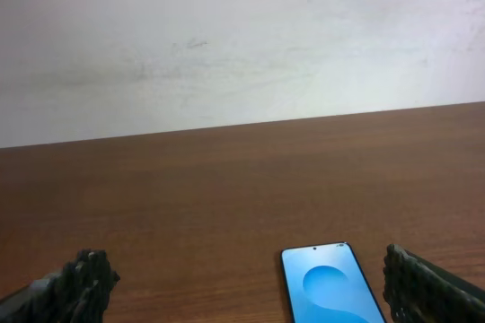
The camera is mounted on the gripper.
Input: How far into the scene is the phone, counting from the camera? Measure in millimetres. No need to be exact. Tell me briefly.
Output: 262 mm from the camera.
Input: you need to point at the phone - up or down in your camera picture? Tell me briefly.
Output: Looks like down.
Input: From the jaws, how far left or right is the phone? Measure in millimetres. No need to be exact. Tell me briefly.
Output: Just about 73 mm right.
